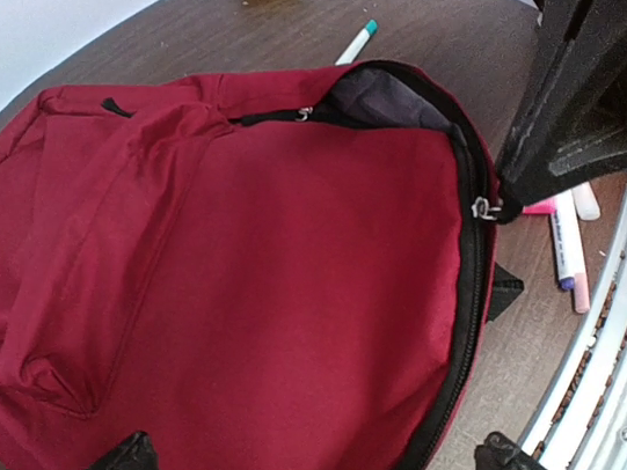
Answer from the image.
> Given point <329, 274> and point <220, 152>, return the one closer to the camera.
Point <329, 274>.
